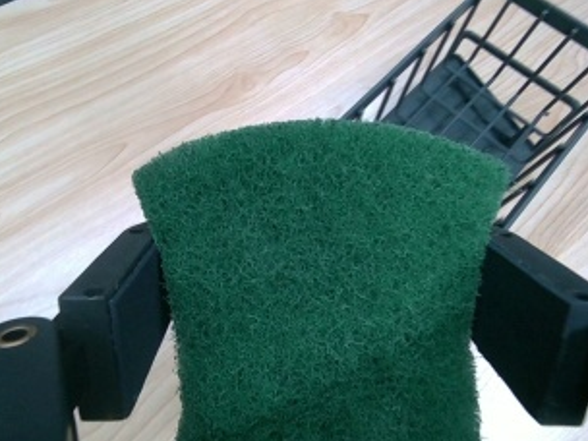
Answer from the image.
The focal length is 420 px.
estimated depth of the spot at pixel x=548, y=47:
37 cm.
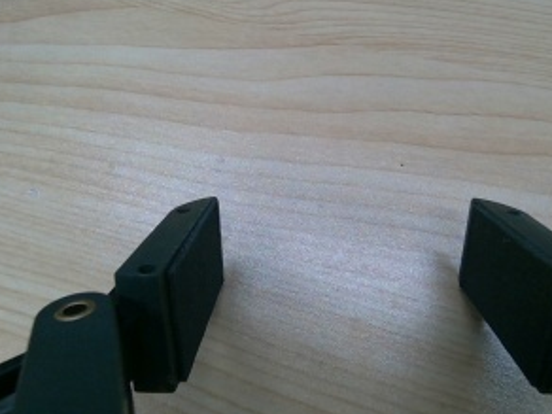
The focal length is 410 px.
estimated depth of the spot at pixel x=479, y=316:
10 cm.
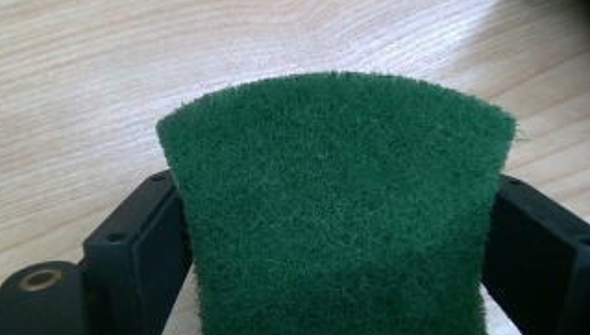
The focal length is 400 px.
estimated depth of the spot at pixel x=267, y=43:
13 cm.
